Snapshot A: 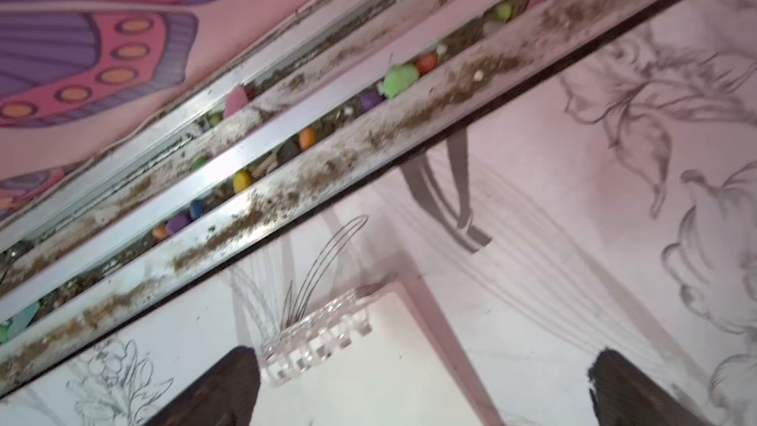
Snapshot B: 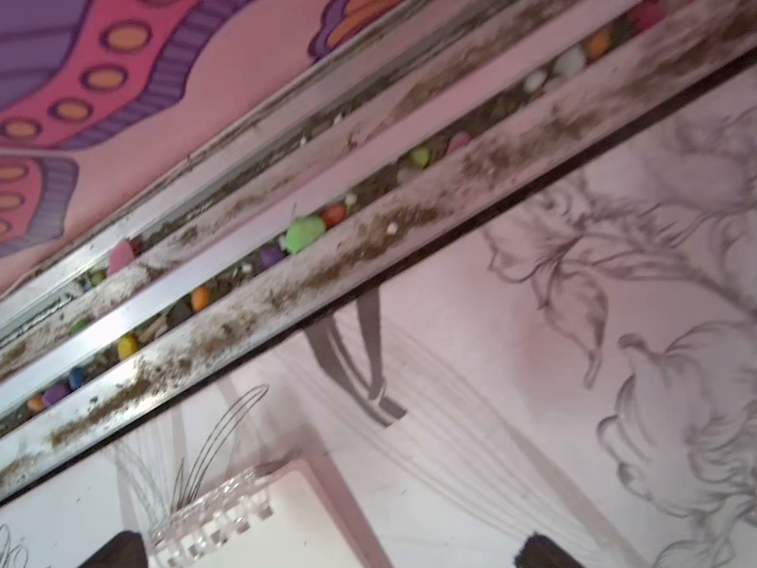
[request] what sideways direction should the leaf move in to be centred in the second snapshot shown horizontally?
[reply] Left.
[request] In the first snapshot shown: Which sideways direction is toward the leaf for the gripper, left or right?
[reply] Right.
